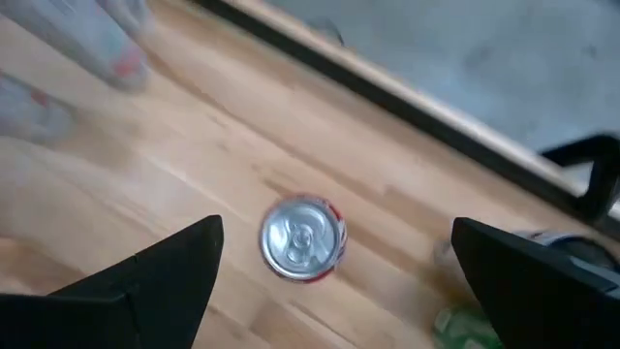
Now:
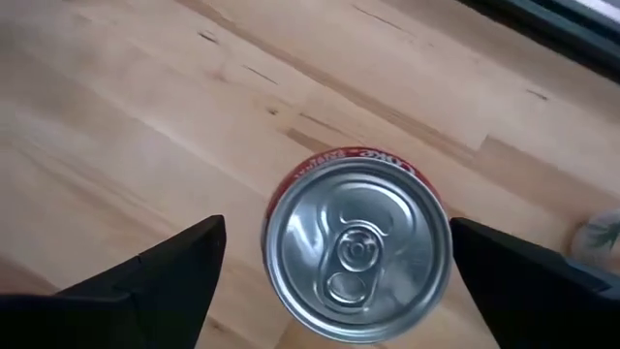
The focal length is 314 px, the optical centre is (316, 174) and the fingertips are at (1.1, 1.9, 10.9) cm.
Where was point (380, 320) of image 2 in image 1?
[311, 270]
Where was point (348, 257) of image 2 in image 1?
[297, 241]
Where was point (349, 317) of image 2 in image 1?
[297, 268]
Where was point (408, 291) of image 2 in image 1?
[323, 257]
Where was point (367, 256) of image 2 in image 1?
[305, 241]
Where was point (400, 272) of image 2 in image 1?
[320, 249]
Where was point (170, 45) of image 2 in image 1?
[190, 124]
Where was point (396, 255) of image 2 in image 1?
[318, 241]
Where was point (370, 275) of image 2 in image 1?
[307, 249]
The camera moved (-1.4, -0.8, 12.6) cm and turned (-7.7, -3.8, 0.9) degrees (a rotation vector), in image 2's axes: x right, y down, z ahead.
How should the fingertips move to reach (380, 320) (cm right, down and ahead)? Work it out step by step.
In image 1: (311, 270)
Lens distortion: small
With the camera's turn undone = (311, 270) rotated by (7.7, 3.8, -0.9) degrees = (333, 225)
Shift in y = 225 - 320 = -95 px
Pixels from centre = 225 - 174 = 51 px
Depth = (focal length × move down - pixels from centre × move ahead) / shift = (314 × (-0.8) - 51 × 12.6) / (-95) = (-251.2 - 642.6) / (-95) = -893.8 / (-95) = 9.4 cm
Right of the camera = (x - centre x) × depth / focal length = (380 - 316) × 9.4 / 314 = 1.9 cm
Down from the camera = (y - centre y) × depth / focal length = (320 - 174) × 9.4 / 314 = 4.4 cm
From the fingertips = (right, down, depth) - fingertips = (1.9, 4.4, 9.4) - (1.1, 1.9, 10.9) = (0.8, 2.5, -1.5) cm
Between the fingers? no
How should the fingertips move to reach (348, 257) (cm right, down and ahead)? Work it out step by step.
In image 1: (297, 241)
Lens distortion: small
With the camera's turn undone = (297, 241) rotated by (7.7, 3.8, -0.9) degrees = (319, 198)
Shift in y = 198 - 257 = -59 px
Pixels from centre = 198 - 174 = 24 px
Depth = (focal length × move down - pixels from centre × move ahead) / shift = (314 × (-0.8) - 24 × 12.6) / (-59) = (-251.2 - 302.4) / (-59) = -553.6 / (-59) = 9.4 cm
Right of the camera = (x - centre x) × depth / focal length = (348 - 316) × 9.4 / 314 = 1.0 cm
Down from the camera = (y - centre y) × depth / focal length = (257 - 174) × 9.4 / 314 = 2.5 cm
From the fingertips = (right, down, depth) - fingertips = (1.0, 2.5, 9.4) - (1.1, 1.9, 10.9) = (-0.1, 0.6, -1.5) cm
Between the fingers? yes
